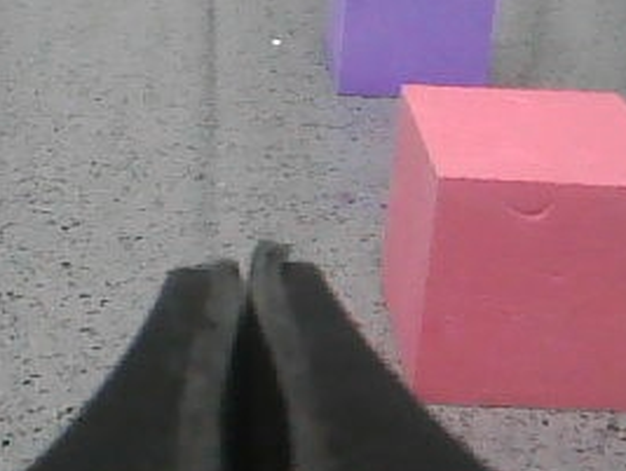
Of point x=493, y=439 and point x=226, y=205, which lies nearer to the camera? Point x=493, y=439 is nearer the lens.
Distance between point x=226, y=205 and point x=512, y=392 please I get 123 millimetres.
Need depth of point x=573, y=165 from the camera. Depth: 270 millimetres.
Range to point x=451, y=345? It's about 281 millimetres away.
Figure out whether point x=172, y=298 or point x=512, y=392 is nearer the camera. I'd say point x=172, y=298.
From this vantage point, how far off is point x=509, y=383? Maybe 286 millimetres.
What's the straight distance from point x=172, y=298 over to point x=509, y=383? Roughly 187 millimetres.
